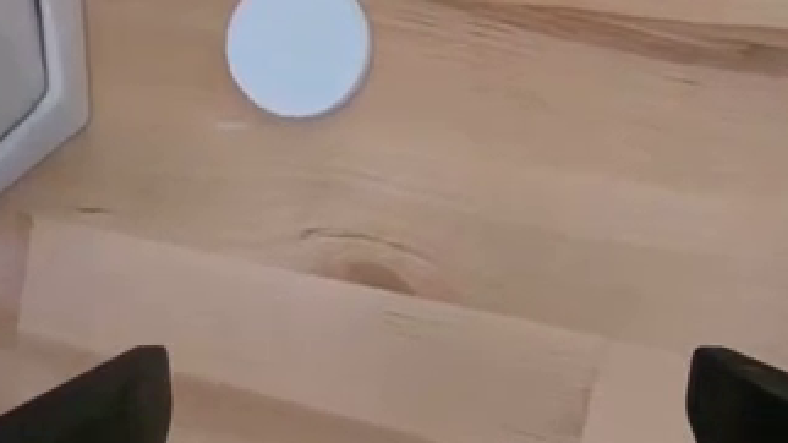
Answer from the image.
- Which lateral direction should the end effector move to get clear of the round white cap located at 302,25? Answer in JSON.
- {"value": "right"}
- If the gripper has to get away from the round white cap located at 302,25, which way should it move vertically in the image, down or up? Answer in JSON.
- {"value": "down"}
- Advancing 0.08 m: do the gripper fingertips stop short of the round white cap located at 302,25? Answer in JSON.
- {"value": true}
